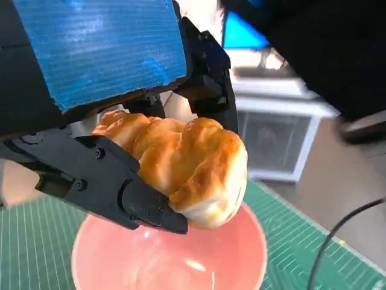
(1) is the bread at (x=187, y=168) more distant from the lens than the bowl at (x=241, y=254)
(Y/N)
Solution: N
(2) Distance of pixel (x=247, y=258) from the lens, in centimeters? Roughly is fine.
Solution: 27 centimeters
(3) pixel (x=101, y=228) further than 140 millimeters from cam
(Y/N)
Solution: Y
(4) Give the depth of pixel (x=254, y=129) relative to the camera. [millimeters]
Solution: 1297 millimeters
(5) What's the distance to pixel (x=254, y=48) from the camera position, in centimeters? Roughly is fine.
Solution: 100 centimeters
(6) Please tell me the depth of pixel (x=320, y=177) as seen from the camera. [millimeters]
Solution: 1632 millimeters
